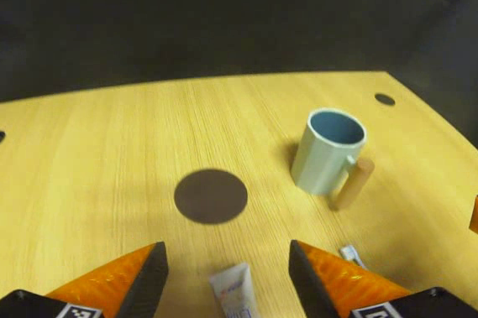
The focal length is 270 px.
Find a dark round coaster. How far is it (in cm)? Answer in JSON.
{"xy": [211, 190], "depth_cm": 32.6}
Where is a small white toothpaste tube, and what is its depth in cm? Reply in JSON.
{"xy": [233, 285], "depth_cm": 21.7}
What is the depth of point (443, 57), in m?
0.56
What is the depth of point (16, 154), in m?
0.34
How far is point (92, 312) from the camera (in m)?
0.06
